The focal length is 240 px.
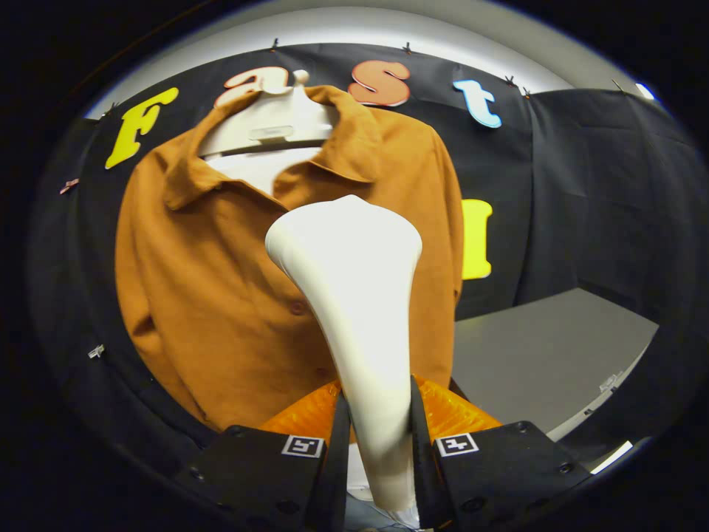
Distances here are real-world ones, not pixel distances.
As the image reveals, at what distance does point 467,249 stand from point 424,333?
2.082 ft

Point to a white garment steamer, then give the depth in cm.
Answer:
(354, 295), 11.7 cm

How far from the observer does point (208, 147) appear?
0.647ft

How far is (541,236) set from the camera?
31.67 inches

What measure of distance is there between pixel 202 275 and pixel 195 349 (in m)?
0.095

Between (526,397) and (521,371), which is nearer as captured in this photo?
(526,397)

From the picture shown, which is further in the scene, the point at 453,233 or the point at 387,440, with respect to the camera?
the point at 453,233

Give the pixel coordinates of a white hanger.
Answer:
[272,122]

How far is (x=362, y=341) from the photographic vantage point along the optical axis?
0.109 meters

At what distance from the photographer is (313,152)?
21.2 centimetres

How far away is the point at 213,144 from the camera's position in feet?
0.648

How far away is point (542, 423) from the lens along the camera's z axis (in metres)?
0.149

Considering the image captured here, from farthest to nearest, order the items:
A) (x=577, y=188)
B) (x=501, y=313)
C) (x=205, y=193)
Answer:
(x=577, y=188)
(x=501, y=313)
(x=205, y=193)

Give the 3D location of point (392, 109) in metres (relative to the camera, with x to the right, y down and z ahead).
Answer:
(0.099, -0.560, 0.595)

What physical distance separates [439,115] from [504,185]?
1.294 ft

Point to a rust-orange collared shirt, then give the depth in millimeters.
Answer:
(213, 295), 216 millimeters

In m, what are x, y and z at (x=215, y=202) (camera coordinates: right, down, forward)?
(-0.132, -0.069, 0.193)

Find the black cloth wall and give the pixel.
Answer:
(612,191)

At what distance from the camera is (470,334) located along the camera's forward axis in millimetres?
374

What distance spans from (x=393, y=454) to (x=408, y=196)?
0.249 m

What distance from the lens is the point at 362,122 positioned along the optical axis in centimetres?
20.7

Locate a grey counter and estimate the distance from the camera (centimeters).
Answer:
[545, 354], 27.1 centimeters
